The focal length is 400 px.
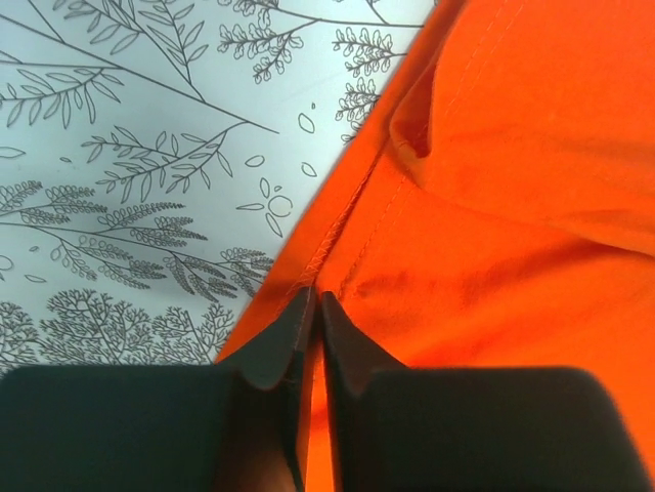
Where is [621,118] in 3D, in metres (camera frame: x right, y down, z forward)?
(0.104, -0.045, 0.136)

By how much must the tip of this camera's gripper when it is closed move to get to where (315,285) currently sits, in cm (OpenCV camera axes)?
(0.0, -0.4, 0.3)

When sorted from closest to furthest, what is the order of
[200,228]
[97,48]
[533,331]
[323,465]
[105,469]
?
[105,469] < [323,465] < [97,48] < [200,228] < [533,331]

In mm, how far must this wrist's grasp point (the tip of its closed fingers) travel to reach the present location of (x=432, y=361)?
64

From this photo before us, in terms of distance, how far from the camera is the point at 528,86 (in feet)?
0.422

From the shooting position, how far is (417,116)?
0.415 feet

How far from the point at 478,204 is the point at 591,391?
118 mm

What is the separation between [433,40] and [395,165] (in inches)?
1.54

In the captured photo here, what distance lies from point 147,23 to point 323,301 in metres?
0.096

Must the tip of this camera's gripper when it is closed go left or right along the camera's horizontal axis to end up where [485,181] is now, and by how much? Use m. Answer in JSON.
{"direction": "right", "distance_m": 0.059}

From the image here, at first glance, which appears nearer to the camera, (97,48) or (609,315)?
(97,48)

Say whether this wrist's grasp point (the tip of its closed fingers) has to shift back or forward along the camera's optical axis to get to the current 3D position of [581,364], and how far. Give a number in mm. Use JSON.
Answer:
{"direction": "forward", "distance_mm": 38}

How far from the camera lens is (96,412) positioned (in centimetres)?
3.1

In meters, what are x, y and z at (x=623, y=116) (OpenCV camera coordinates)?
(0.104, -0.046, 0.136)

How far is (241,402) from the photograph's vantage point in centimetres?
3.6

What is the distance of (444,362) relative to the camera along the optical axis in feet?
0.576

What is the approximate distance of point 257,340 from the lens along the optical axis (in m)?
0.094

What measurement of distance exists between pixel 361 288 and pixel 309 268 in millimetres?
23

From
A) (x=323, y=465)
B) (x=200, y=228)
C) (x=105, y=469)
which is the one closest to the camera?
(x=105, y=469)

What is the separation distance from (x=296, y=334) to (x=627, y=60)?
136 mm

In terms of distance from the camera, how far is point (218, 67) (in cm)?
11.9

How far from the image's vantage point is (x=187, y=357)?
16.3 centimetres

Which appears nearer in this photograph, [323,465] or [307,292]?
[323,465]

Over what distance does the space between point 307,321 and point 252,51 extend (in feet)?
0.263

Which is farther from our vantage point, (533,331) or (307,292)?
(533,331)

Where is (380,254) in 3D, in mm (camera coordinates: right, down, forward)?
(23, 2, 151)

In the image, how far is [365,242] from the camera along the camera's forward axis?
14.8 cm
